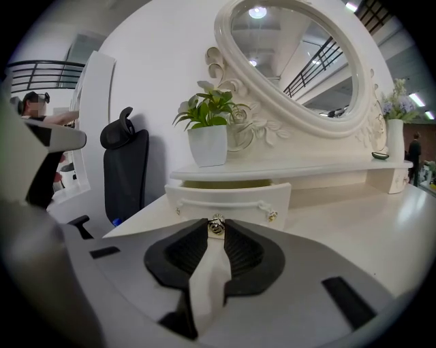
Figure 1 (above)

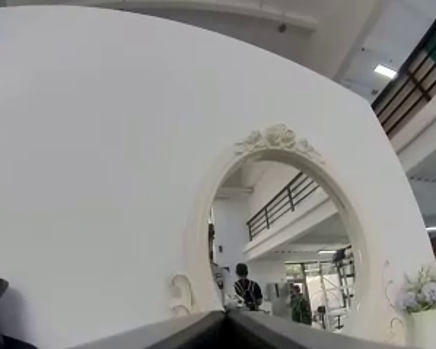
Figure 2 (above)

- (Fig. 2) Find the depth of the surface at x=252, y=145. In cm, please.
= 63.2
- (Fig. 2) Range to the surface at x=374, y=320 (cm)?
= 42.4
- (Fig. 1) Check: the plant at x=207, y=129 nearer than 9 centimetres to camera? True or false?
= False.
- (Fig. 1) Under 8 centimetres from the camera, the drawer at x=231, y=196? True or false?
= False.
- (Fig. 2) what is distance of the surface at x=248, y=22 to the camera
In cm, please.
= 414.1
